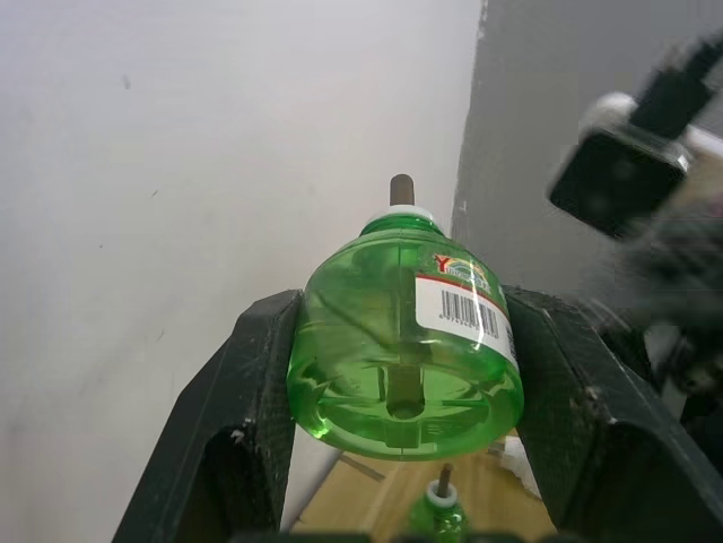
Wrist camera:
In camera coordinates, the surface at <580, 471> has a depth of 2.5 in.
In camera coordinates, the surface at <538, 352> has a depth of 3.0 in.
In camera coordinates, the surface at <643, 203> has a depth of 7.0 in.
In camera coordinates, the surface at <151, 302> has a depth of 7.5 in.
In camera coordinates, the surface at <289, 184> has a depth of 10.9 in.
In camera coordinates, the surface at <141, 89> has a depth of 6.8 in.
